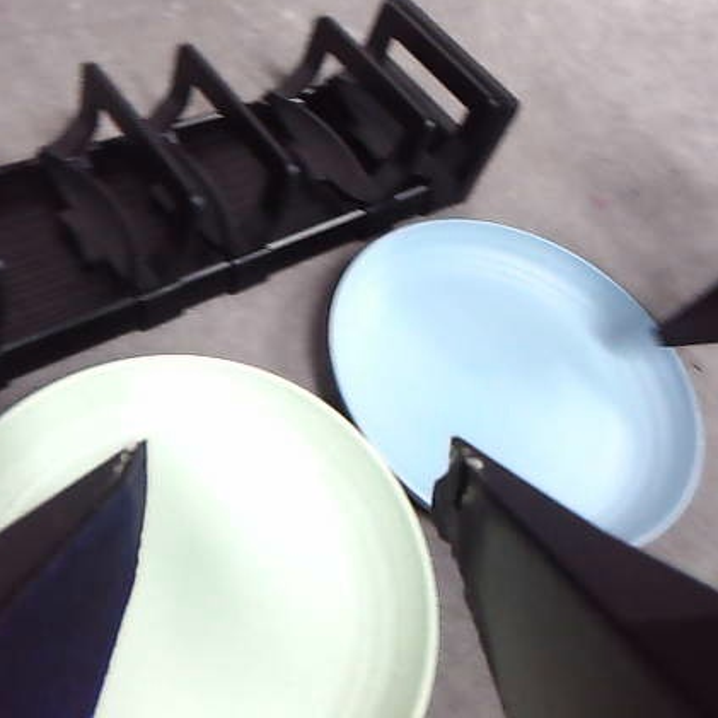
Relative to the end effector, the green plate at x=253, y=529 falls on the left.
The approach-axis offset between the TCP and the green plate at x=253, y=529 is 16.6cm.
To be level with the blue plate at x=515, y=369, the gripper must still advance 27.3cm.
On the wrist cam picture, the green plate at x=253, y=529 is away from where the fingers aim, vertically, by 13.5cm down.
The sideways correction needed to align the end effector with the blue plate at x=515, y=369 is 12.0cm right.
